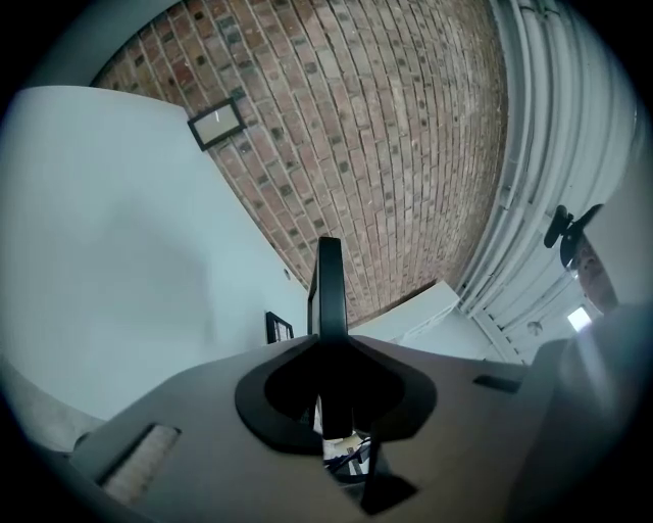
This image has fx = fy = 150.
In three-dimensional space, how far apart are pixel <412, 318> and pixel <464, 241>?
0.9 m
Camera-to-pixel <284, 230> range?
0.6 m
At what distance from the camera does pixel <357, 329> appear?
1.4 m
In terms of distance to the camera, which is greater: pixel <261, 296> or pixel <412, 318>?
pixel <412, 318>
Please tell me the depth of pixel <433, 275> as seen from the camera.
1.4 m
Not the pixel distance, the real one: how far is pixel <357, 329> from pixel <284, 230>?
1.2 m
